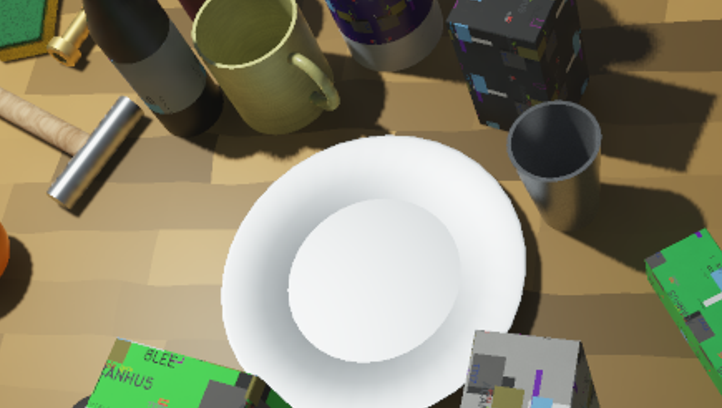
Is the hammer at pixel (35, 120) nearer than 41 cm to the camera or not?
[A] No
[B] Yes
A
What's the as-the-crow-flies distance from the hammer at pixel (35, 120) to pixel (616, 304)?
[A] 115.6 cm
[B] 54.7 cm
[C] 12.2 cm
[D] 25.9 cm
B
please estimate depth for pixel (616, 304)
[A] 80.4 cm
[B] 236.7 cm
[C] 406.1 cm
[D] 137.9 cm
A
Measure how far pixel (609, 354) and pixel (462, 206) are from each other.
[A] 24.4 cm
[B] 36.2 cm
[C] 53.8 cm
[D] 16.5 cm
D
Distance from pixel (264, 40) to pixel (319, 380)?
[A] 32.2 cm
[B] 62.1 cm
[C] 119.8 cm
A
